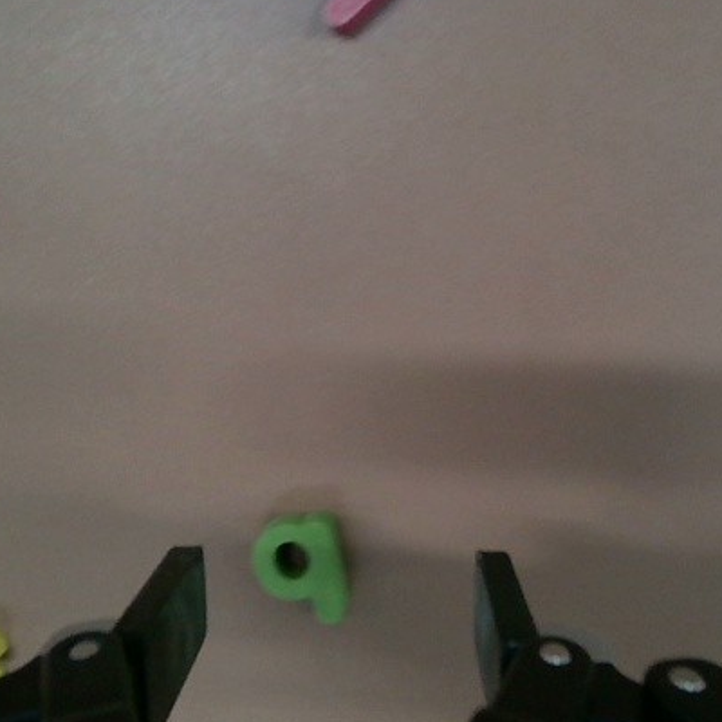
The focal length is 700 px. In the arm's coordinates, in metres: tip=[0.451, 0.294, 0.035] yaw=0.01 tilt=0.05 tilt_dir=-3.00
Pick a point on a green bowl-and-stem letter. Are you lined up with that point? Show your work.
Green bowl-and-stem letter: pixel (298, 565)
Going straight down, the gripper lands at: (358, 512)
Error right in the image ≈ -0.018 m
Error up in the image ≈ -0.017 m
Image right, in the arm's axes = (cos(yaw), sin(yaw)) = (cos(0.01), sin(0.01)) = (1.000, 0.010)
Image up, in the arm's axes = (-sin(yaw), cos(yaw)) = (-0.010, 1.000)
Move = error right × image right + error up × image up = -0.018 × (1.000, 0.010) + (-0.017) × (-0.010, 1.000) = (-0.018, -0.017) m
New position = tip + move = (0.451, 0.294) + (-0.018, -0.017) = (0.433, 0.277) m
Length of the move = √((-0.018)² + (-0.017)²) = 0.025 m
Lined up (within 0.02 m)? 0.025 ≥ 0.02, so no
